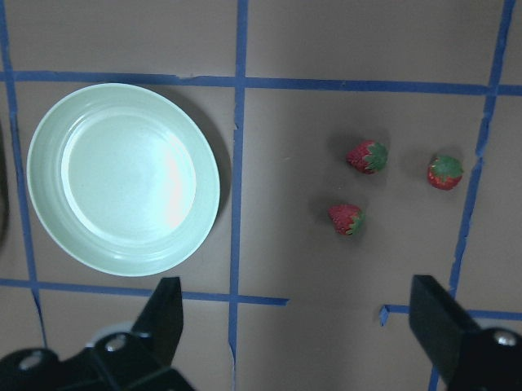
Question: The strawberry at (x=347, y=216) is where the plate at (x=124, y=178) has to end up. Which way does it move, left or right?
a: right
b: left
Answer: a

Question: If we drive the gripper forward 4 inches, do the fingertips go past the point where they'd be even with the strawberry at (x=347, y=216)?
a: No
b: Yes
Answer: a

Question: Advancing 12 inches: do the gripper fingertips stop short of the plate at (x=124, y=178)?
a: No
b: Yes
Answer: a

